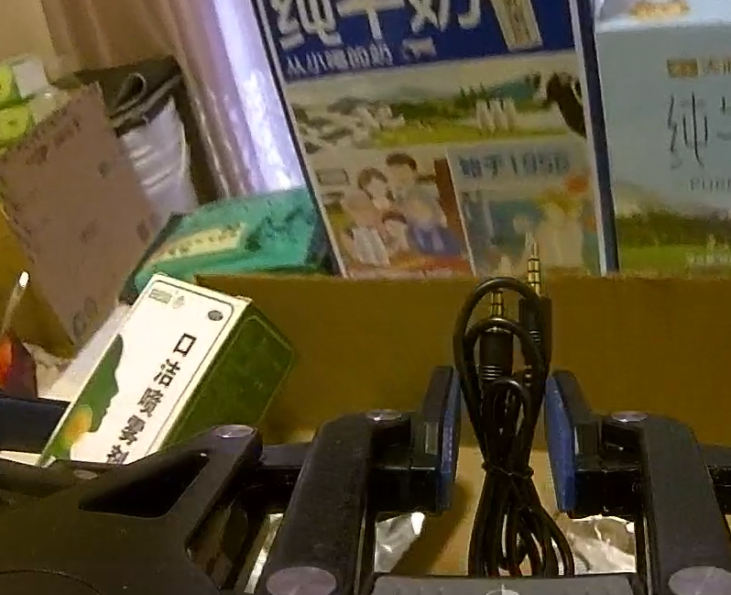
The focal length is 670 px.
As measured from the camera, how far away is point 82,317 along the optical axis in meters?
1.255

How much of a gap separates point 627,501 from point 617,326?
0.230m

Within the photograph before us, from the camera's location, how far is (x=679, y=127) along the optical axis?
38.3 centimetres

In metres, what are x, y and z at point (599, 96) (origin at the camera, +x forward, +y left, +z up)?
(0.396, -0.144, 0.124)

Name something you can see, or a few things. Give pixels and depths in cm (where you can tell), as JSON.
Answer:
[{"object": "cardboard box", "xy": [685, 350], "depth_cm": 30.2}, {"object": "coiled black audio cable", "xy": [507, 392]}]

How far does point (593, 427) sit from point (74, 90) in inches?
57.85

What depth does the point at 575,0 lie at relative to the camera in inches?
14.31

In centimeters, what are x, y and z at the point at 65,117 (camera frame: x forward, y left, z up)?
(122.9, 60.3, 32.8)

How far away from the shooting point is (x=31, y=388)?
1081 millimetres

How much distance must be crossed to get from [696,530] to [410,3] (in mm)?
398

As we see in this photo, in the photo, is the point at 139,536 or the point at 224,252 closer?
the point at 139,536

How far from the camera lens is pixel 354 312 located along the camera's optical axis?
0.368 m

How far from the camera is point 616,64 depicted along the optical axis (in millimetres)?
376

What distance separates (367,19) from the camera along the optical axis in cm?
41.9

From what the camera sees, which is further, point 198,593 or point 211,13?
point 211,13

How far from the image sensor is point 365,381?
0.403 m

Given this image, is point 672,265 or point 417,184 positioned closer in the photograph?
point 672,265

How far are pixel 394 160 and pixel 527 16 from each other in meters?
0.145
